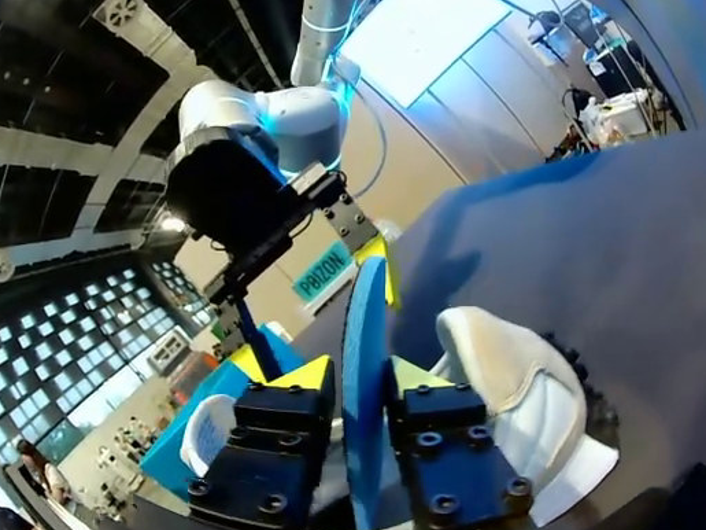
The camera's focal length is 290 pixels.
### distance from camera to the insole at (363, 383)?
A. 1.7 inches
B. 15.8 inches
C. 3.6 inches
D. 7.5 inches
C

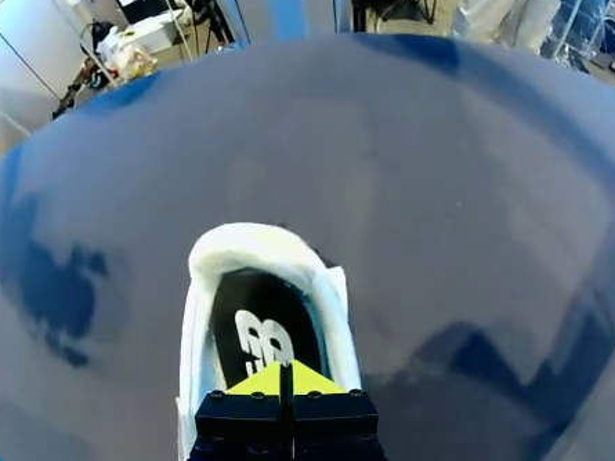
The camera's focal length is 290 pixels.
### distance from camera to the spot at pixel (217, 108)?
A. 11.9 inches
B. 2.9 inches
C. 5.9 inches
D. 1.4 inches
A

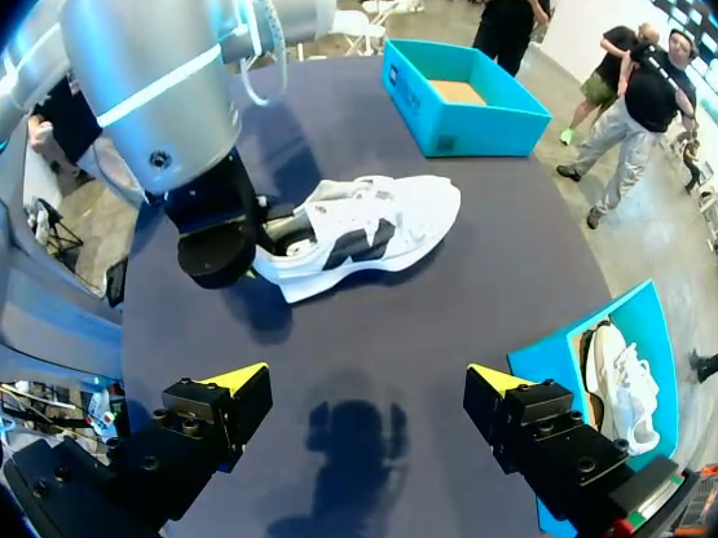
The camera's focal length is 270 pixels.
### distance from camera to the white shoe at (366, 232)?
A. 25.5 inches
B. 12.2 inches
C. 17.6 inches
B

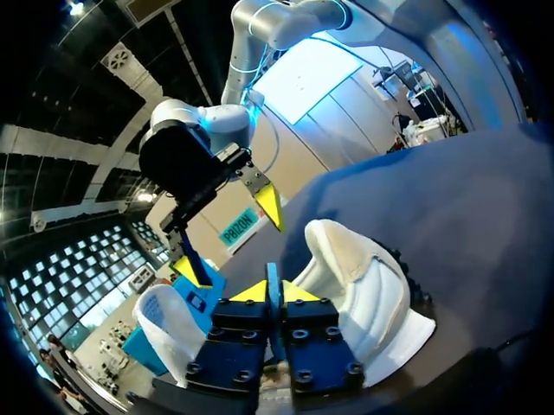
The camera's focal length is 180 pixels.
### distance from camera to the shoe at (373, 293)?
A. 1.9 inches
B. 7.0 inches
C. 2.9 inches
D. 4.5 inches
C

